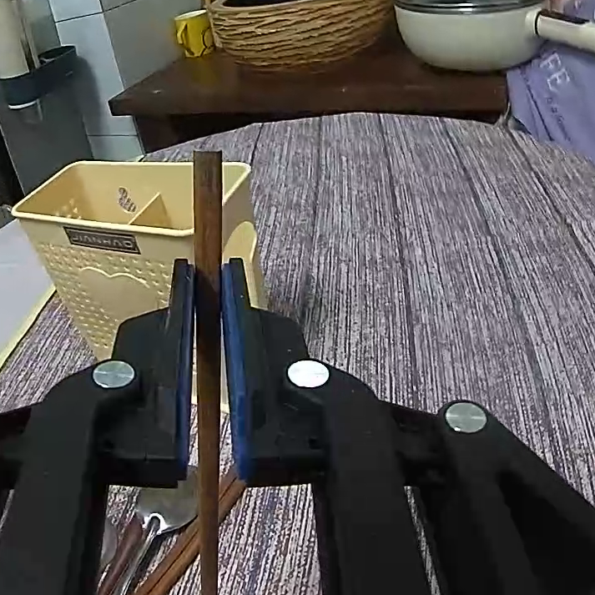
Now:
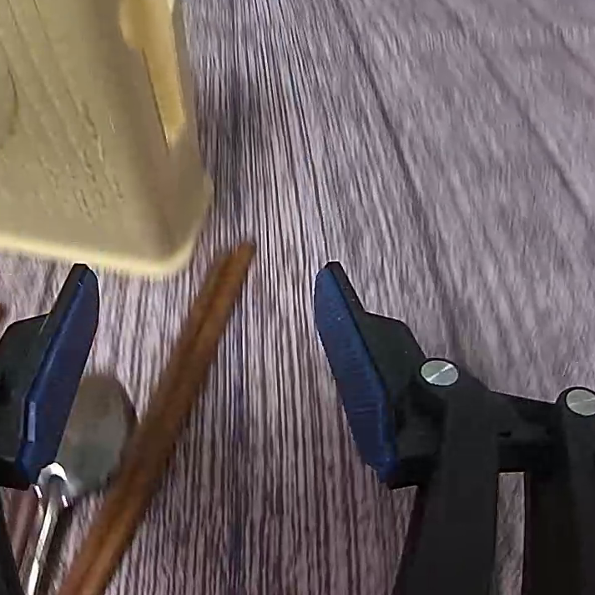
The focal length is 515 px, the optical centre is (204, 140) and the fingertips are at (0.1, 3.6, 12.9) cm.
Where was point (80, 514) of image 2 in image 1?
[166, 544]
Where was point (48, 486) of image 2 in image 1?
[150, 522]
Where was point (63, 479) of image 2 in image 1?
[160, 520]
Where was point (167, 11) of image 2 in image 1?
[254, 268]
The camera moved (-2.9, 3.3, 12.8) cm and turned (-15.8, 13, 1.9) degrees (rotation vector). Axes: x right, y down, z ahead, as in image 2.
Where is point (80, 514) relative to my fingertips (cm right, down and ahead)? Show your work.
In image 1: (166, 544)
Lens distortion: too large to triangulate
Depth: about 13.8 cm
Right of the camera: about -4.2 cm
Down from the camera: about 12.8 cm
From the fingertips = (right, down, depth) - fingertips = (-4.2, 12.8, 13.8) - (0.1, 3.6, 12.9) = (-4.3, 9.2, 0.9) cm
Would the fingertips close on that exact spot? no
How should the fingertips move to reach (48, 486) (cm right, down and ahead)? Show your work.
In image 1: (150, 522)
Lens distortion: too large to triangulate
Depth: about 13.6 cm
Right of the camera: about -5.1 cm
Down from the camera: about 11.4 cm
From the fingertips = (right, down, depth) - fingertips = (-5.1, 11.4, 13.6) - (0.1, 3.6, 12.9) = (-5.2, 7.8, 0.7) cm
Would the fingertips close on that exact spot? no
